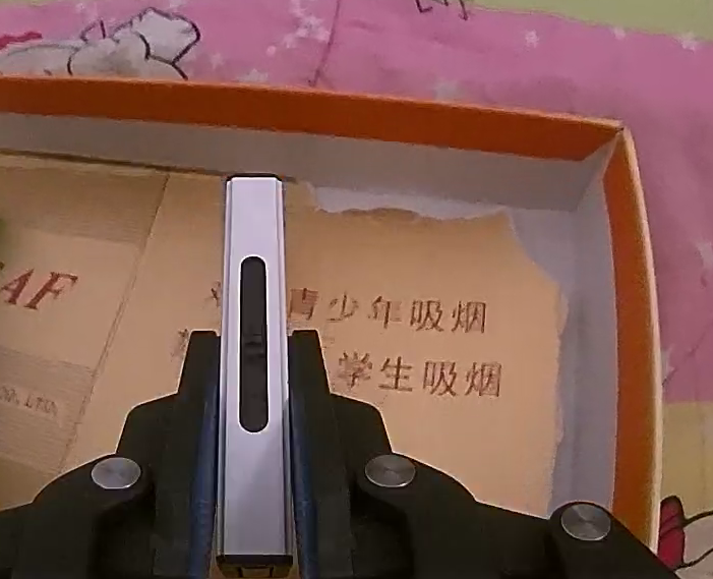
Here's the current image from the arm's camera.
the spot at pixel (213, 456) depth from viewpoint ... 9.1 cm.
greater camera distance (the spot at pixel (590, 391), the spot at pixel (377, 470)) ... The spot at pixel (590, 391).
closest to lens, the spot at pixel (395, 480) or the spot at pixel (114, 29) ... The spot at pixel (395, 480).
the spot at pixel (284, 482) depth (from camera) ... 9.8 cm.
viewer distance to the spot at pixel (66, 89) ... 13.9 cm.
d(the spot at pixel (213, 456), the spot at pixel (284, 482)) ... 1.4 cm.
